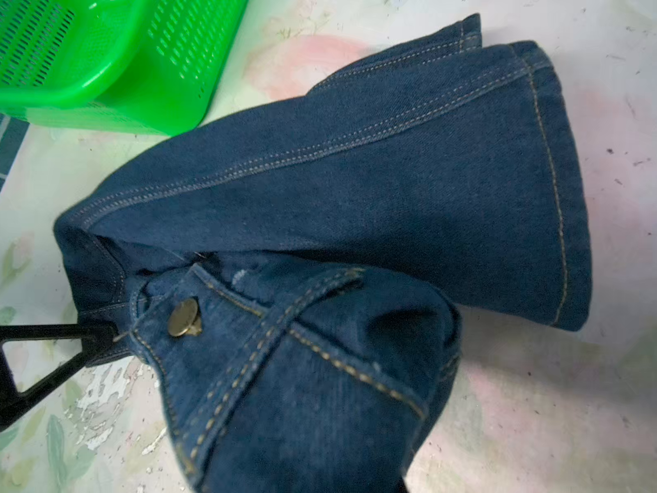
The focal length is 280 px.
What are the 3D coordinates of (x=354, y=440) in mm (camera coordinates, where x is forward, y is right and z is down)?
(72, 7, 48)

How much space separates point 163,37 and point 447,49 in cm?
23.1

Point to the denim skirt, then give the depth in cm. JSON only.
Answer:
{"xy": [361, 191], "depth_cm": 16.4}

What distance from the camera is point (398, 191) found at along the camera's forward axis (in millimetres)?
160

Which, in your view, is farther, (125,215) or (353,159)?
(125,215)

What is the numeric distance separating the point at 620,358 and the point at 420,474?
129 mm

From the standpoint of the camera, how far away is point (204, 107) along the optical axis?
303 millimetres

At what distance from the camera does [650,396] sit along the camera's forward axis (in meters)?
0.13

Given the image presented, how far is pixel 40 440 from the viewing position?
0.946 ft

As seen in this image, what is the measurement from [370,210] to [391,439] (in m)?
0.11

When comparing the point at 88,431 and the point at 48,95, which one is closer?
the point at 48,95

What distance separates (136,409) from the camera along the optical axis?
25.4cm

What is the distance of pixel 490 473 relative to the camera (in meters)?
0.15

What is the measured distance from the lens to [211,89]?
12.11 inches

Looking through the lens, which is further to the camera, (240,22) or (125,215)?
(240,22)

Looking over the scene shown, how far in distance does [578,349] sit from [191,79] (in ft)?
1.20

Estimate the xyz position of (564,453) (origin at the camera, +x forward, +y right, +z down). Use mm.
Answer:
(138, 129, 105)

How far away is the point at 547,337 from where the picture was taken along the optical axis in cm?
15.3

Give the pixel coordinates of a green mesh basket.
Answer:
(83, 64)
